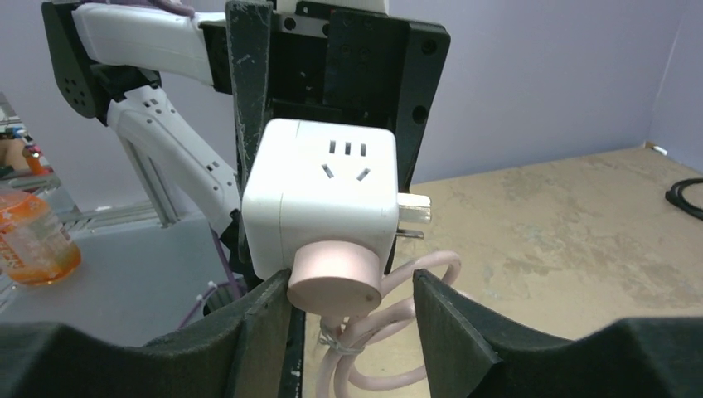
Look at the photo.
Find the difference in distance from the camera, point (535,122) versus point (349,41). Measure in mm. Answer in JSON.
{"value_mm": 558}
Tell me the distance from the viewpoint to point (571,302). Measure in mm. Answer in JSON.
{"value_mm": 440}
What distance separates point (16,287) from the camera, in mm? Answer in JSON.
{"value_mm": 629}
What distance separates point (571,302) from point (263,119), in mm? Answer in JSON.
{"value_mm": 439}
I'd like to know which is nearer the camera: point (290,143) or point (263,119). Answer in JSON.
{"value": "point (290,143)"}
I want to know how far point (300,211) is from the camera. Measure in mm. Answer in JSON.
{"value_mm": 127}
